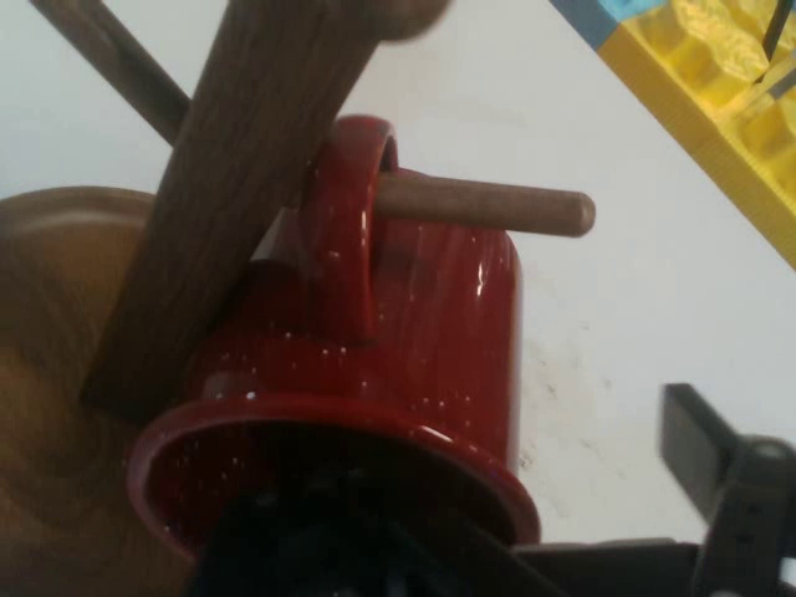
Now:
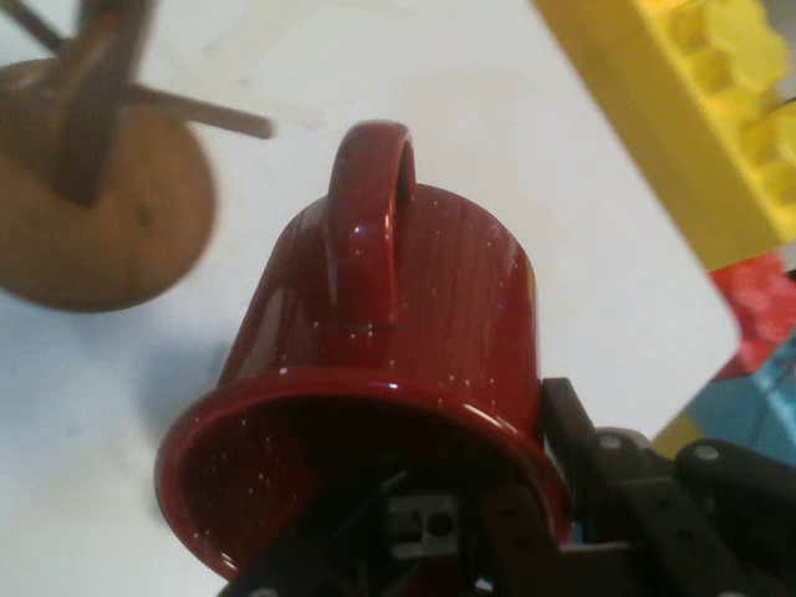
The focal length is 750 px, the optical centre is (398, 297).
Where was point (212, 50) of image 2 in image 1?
hidden
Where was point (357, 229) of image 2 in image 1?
moved
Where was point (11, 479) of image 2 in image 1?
out of view
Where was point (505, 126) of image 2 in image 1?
[636, 241]
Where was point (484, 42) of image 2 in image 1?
[582, 142]
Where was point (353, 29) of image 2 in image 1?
[429, 131]
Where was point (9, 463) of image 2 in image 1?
out of view
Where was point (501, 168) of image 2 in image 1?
[648, 296]
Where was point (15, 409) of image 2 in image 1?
out of view
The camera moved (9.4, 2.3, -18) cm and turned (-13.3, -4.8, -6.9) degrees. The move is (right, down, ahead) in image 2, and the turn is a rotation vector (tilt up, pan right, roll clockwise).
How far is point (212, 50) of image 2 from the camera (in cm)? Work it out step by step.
Match in image 1: hidden, so can't triangulate
Estimated depth ≈ 48.1 cm
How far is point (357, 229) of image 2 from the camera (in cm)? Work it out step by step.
Match in image 1: it moved, so can't triangulate
Estimated depth ≈ 13.7 cm
